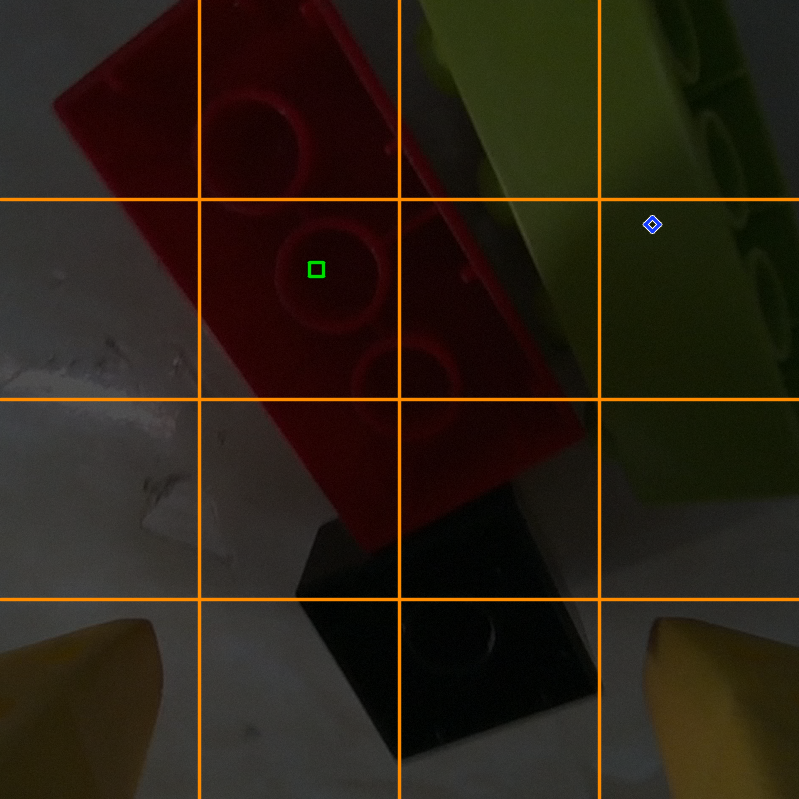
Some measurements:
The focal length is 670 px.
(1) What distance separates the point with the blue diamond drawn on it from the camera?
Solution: 63 mm.
